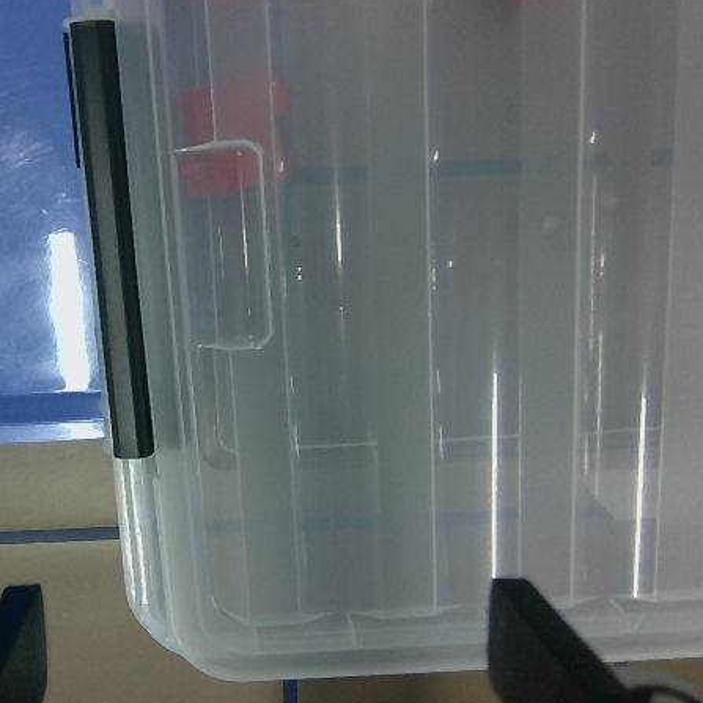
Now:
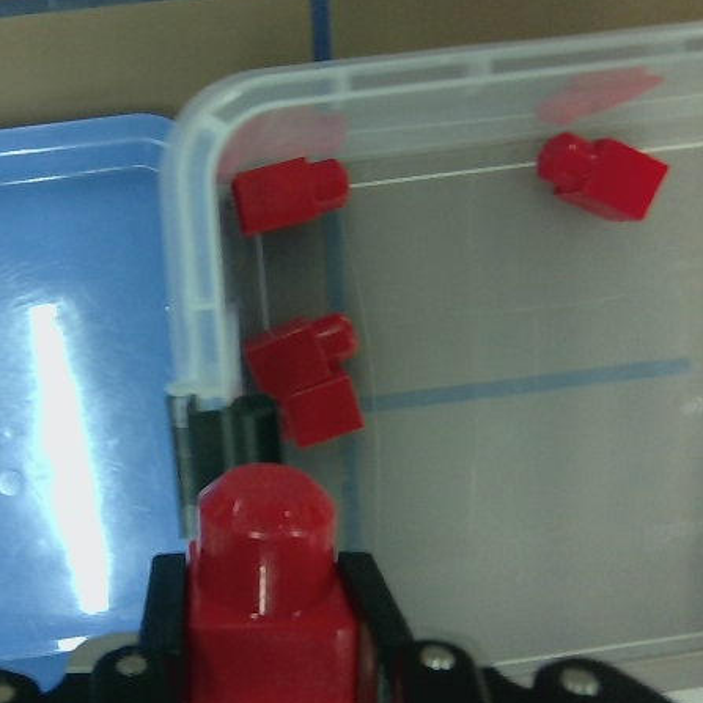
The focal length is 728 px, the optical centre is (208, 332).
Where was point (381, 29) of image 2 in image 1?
out of view
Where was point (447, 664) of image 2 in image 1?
on the gripper
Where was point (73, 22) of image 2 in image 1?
out of view
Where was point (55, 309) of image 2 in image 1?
hidden
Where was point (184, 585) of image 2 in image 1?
on the gripper
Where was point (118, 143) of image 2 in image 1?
out of view
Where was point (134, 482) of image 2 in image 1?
hidden
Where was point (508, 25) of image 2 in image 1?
out of view
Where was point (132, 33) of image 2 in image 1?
out of view
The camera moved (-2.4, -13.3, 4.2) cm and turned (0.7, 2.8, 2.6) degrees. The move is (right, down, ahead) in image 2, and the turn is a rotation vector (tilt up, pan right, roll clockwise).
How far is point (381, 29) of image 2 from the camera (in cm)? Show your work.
Same point in image 1: out of view, so can't triangulate
Depth by eye ~ 38.3 cm
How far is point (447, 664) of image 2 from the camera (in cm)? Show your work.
Same point in image 1: it moves with the camera, so can't triangulate
Depth by eye ~ 11.1 cm
